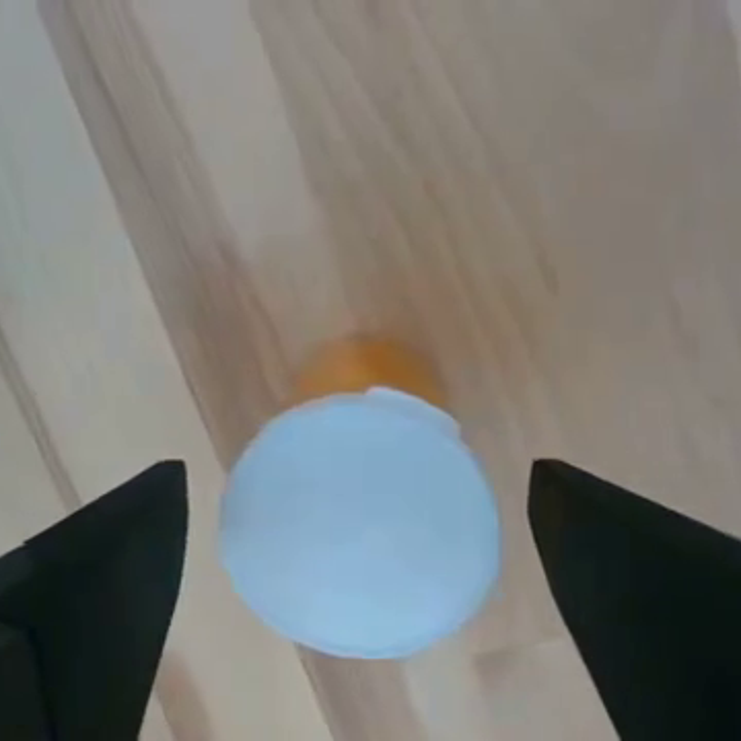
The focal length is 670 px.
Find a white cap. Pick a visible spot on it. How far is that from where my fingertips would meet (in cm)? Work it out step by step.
Where the fingertips would meet: pixel (363, 492), depth: about 11.0 cm
White cap: pixel (363, 534), depth: about 10.9 cm
Forward = object depth - fingertip depth = 10.9 - 11.0 = -0.1 cm
Right of the fingertips: about 0.0 cm
Down from the fingertips: about 0.7 cm
Straight-line distance = sqrt(forward^2 + right^2 + down^2) = sqrt((-0.1)^2 + 0.0^2 + 0.7^2) = 0.7 cm
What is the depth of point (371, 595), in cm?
11.0
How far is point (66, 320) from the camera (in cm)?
17.4
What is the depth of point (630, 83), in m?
0.15
